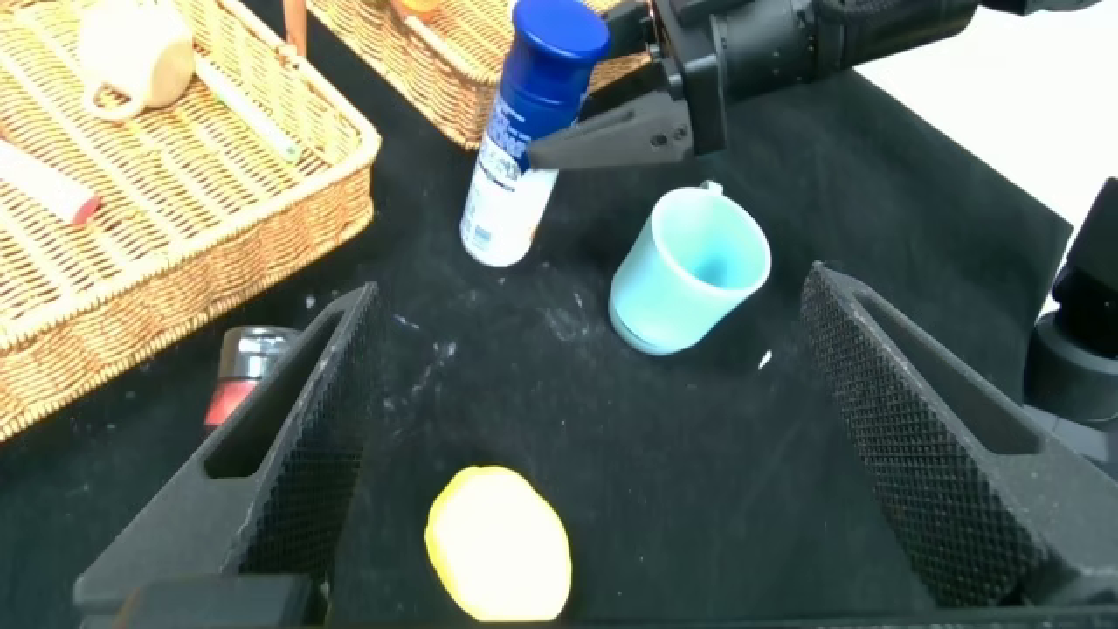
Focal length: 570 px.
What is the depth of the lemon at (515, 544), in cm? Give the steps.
True size ≈ 6.6 cm
Edges: (427, 544), (568, 544)
Size in the image = 568 − 427 = 141 px
Depth = focal length × true size ÷ size in the image = 570 × 6.6 ÷ 141 = 26.7 cm
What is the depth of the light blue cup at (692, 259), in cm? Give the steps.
True size ≈ 11.3 cm
Edges: (618, 334), (742, 210)
Size in the image = √((742 − 618)² + (334 − 210)²) = 175 px
Depth = focal length × true size ÷ size in the image = 570 × 11.3 ÷ 175 = 36.8 cm
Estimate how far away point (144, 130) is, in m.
0.37
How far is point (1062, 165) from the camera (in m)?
0.65
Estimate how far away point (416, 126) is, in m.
0.45
